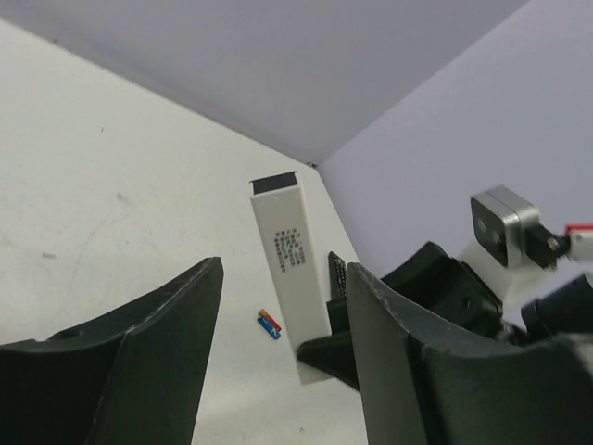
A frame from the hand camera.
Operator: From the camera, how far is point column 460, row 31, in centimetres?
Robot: It's about 81.9cm away.
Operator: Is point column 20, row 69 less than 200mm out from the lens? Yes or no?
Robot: no
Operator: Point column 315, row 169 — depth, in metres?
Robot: Looks like 1.097m.
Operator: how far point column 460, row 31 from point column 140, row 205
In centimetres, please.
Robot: I'd say 78.8cm.
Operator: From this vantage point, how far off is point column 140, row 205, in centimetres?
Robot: It's about 48.5cm away.
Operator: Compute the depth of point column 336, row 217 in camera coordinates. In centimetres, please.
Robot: 97.3cm.
